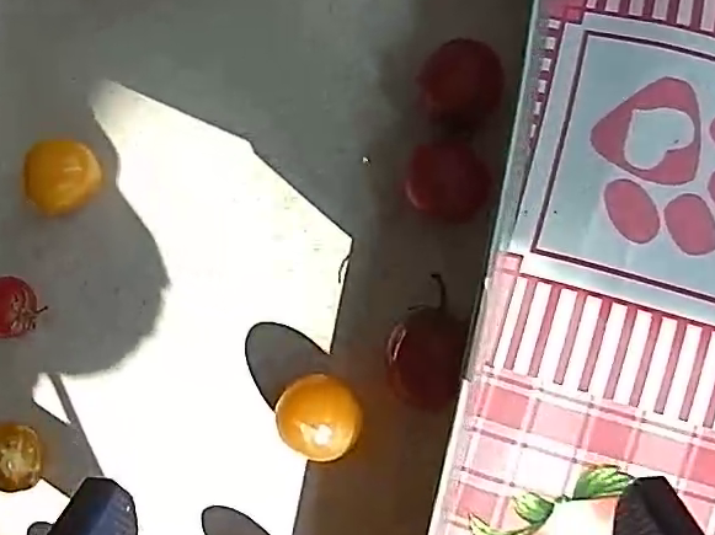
**Am I right that the dark red tomato located at (463, 83) is wider than 5 centimeters? Yes or no?**
No.

**Which is nearest the camera out of the dark red tomato located at (463, 83) and the tray located at (238, 38)?**
dark red tomato

